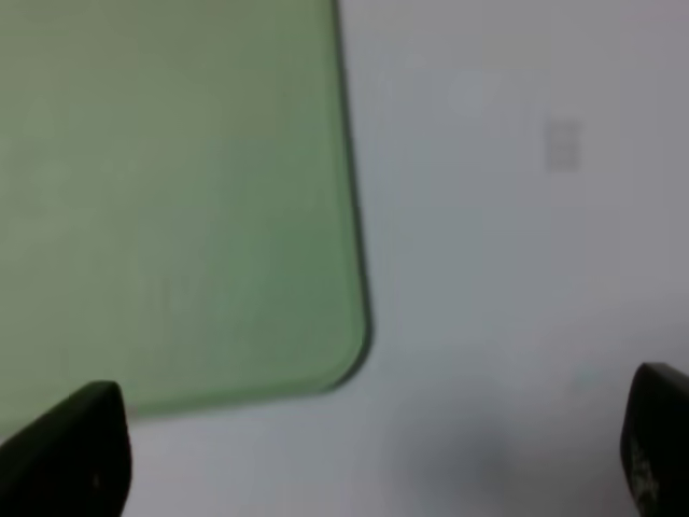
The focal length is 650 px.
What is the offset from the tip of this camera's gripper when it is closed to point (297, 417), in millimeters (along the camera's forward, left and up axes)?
(191, 28, -44)

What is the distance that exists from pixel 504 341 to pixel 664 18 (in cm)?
18.3

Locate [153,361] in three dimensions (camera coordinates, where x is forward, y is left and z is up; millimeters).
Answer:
(327, 98, -49)

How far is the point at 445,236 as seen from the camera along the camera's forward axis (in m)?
0.322

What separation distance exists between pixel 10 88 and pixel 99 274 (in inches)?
4.40

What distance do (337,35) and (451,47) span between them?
0.060 metres

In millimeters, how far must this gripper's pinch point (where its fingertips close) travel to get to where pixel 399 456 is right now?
196

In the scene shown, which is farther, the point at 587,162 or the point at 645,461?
the point at 587,162

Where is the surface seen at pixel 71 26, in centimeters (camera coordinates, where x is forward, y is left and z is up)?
(35.3, 14.9, 12.6)

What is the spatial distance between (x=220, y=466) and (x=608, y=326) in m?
0.197

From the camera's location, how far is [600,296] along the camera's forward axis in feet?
1.037

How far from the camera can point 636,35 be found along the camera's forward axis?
331mm

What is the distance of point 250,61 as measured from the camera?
1.145 ft

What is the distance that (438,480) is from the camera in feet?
1.007

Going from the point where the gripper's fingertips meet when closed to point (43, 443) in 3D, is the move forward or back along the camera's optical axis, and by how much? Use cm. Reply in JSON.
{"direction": "back", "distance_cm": 2.4}

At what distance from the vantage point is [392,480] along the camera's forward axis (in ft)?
1.009

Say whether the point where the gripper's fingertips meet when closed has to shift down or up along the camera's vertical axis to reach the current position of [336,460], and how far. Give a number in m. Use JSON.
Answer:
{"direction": "down", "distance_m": 0.064}

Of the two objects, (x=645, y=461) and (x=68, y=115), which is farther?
(x=68, y=115)

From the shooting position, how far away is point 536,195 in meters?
0.322

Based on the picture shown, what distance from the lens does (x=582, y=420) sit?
1.018 ft

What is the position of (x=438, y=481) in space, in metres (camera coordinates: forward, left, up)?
(0.307, -0.042, -0.102)

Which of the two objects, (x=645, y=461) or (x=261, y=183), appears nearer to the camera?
(x=645, y=461)

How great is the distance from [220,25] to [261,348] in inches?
6.82

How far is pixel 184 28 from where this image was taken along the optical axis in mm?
352

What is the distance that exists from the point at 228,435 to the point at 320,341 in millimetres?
62
